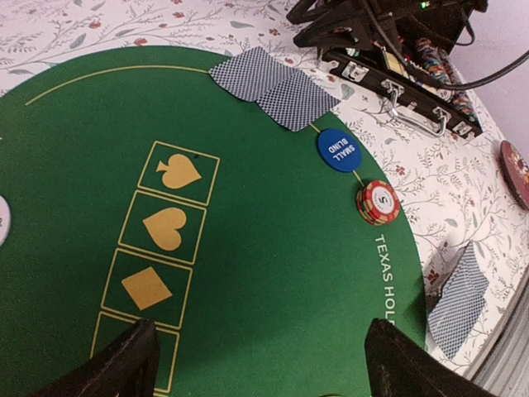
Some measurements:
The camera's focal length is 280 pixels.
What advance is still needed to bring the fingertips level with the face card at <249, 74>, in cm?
23 cm.
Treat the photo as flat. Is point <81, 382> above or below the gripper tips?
Point <81, 382> appears below the gripper tips in the photo.
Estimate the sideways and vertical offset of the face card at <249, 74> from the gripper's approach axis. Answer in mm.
To center the face card at <249, 74> on the tool axis, the gripper moves 14 mm to the left and 81 mm up.
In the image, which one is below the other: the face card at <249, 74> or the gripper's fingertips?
The gripper's fingertips appear below the face card at <249, 74> in the image.
